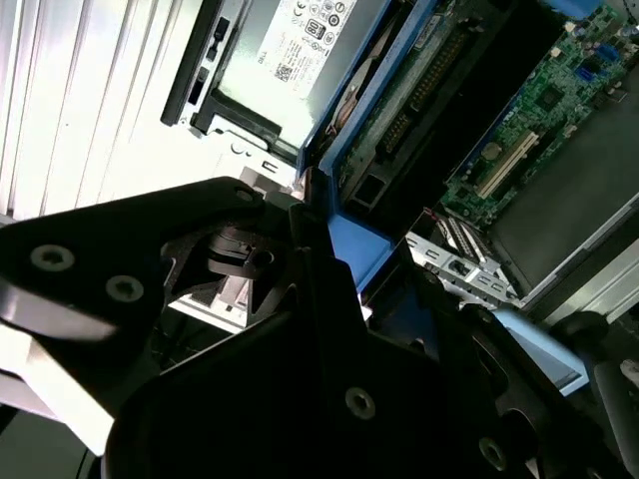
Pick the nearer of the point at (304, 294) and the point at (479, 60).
point at (304, 294)
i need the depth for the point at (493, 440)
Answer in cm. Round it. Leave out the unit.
7
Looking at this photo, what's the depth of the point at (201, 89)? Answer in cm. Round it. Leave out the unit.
27
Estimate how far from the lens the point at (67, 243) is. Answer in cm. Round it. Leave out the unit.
7
